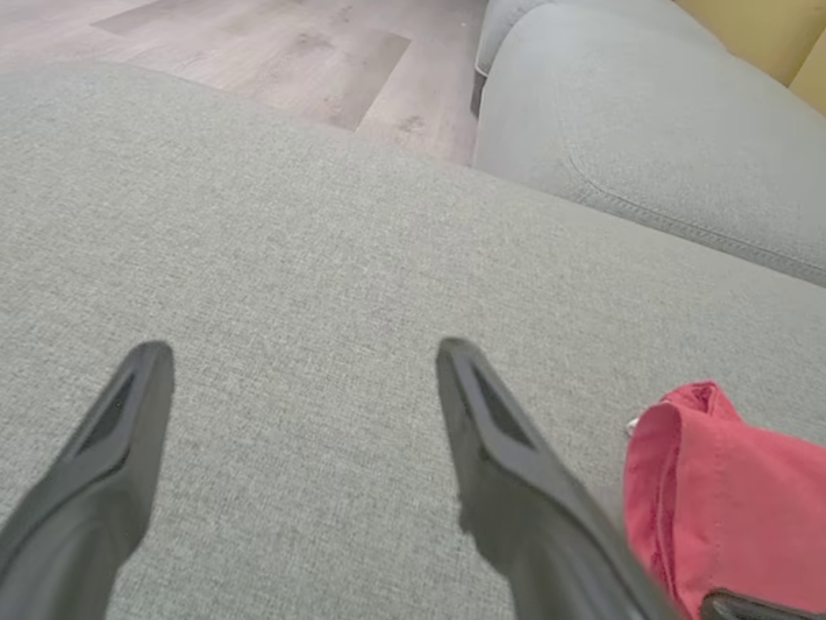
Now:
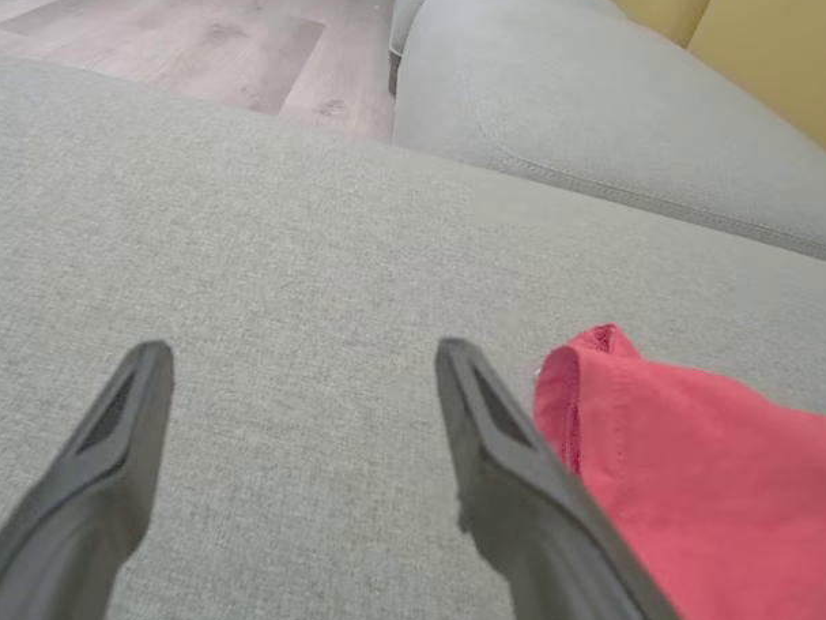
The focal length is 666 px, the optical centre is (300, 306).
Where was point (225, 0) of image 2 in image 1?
[313, 10]
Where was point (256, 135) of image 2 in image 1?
[350, 155]
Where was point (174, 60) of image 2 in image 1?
[260, 67]
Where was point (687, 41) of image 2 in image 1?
[791, 80]
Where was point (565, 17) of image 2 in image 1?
[663, 48]
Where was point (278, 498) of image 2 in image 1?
[363, 527]
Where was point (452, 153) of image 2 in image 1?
[538, 182]
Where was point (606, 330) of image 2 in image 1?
[705, 388]
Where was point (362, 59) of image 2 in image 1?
[446, 76]
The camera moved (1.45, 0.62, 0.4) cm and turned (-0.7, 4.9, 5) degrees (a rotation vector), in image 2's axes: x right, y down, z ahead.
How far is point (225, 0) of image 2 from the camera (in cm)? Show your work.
Match in image 1: (313, 10)
Lens distortion: small
With the camera's turn undone = (313, 10) rotated by (0.7, -4.9, -5) degrees = (229, 2)
Parallax in x = 229 - 225 = 4 px, too small to triangulate
Estimated depth ~ 228.5 cm
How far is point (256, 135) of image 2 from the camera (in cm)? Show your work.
Match in image 1: (350, 155)
Lens distortion: small
With the camera's turn undone = (350, 155) rotated by (0.7, -4.9, -5) degrees = (279, 145)
Parallax in x = 279 - 256 = 23 px
Pixels from centre = 279 - 300 = -21 px
Depth = (focal length * move right - pixels from centre * move ahead) / parallax = (666 * 1.45 - (-21) * 0.4) / 23 = (965.7 - (-8.4)) / 23 = 974.1 / 23 = 42.4 cm
